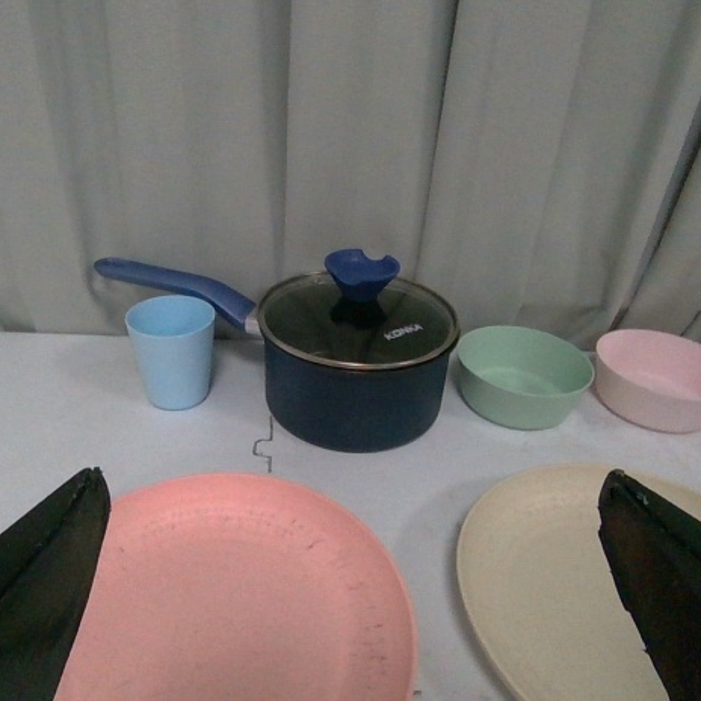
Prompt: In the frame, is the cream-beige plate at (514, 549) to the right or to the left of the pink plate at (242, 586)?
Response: right

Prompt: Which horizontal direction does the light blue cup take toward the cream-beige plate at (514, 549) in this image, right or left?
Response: right

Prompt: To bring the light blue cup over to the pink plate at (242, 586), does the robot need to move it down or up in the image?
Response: down

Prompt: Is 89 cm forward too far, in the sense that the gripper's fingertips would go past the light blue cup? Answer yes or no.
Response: Yes.

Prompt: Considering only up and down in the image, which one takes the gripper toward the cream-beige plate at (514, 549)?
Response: down

